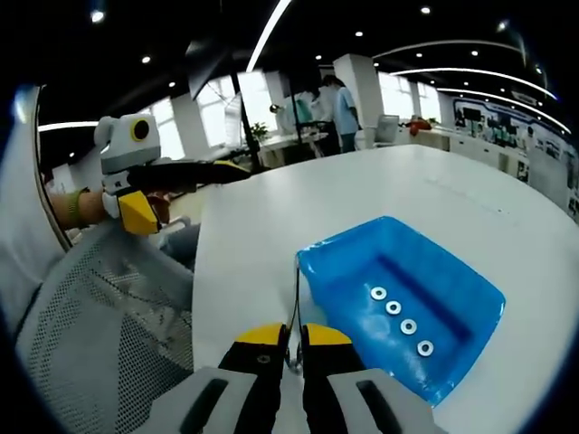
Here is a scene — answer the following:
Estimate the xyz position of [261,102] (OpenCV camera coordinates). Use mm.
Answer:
(-656, -2740, 3351)

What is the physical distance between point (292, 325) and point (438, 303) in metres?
0.15

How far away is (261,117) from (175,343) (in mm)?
4239

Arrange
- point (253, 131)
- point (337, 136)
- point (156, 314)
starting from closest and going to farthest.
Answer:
point (156, 314) → point (337, 136) → point (253, 131)

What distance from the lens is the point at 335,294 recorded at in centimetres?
18.6

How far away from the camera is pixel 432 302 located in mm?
141

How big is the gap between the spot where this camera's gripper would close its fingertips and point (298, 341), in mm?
46

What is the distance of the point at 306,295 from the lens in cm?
19.7

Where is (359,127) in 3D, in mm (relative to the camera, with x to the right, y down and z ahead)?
(824, -1260, 1973)

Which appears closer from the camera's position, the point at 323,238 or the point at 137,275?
the point at 137,275

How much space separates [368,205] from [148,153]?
1.179ft

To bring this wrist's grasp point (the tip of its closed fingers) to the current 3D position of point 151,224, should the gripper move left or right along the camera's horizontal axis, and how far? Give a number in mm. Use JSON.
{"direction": "left", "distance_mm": 89}

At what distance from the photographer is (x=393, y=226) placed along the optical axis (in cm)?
18.9

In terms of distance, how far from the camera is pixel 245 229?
34.6 centimetres

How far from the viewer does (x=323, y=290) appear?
0.14m

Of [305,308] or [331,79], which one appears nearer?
[305,308]

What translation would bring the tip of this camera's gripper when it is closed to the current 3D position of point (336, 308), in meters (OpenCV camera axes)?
(0.029, -0.005, 0.005)

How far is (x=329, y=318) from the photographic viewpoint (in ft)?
0.52

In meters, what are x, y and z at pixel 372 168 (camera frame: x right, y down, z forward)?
(0.248, -0.194, 0.530)

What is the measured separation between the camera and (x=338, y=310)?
0.414 feet

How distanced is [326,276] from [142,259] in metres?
0.23

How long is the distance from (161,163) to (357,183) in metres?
0.42

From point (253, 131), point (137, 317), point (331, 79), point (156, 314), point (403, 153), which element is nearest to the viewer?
point (137, 317)

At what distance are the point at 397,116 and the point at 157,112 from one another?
14.165 feet

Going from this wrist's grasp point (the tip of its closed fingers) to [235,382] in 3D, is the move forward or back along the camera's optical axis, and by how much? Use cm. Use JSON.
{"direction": "back", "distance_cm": 7.9}

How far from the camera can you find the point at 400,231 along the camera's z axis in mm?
181
